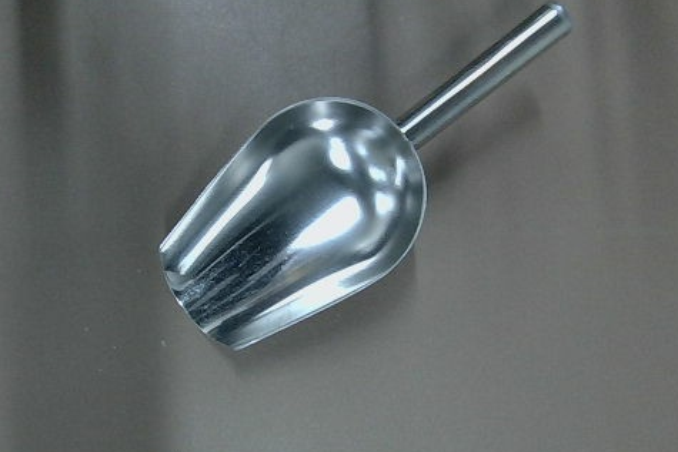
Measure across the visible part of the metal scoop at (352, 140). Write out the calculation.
Actual size ≈ 7.9 cm
Edge pixels: (312, 100), (425, 213)
Size in pixels = √((425 − 312)² + (213 − 100)²) = 160 px
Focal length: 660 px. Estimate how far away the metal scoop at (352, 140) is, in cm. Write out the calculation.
Depth = focal length × actual size ÷ size in pixels = 660 × 7.9 ÷ 160 = 32.6 cm
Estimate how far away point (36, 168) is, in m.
0.371
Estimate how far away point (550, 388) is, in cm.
36.6
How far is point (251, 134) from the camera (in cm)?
37.0
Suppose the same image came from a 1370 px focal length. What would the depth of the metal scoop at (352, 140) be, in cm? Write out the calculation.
Depth = focal length × actual size ÷ size in pixels = 1370 × 7.9 ÷ 160 = 67.6 cm
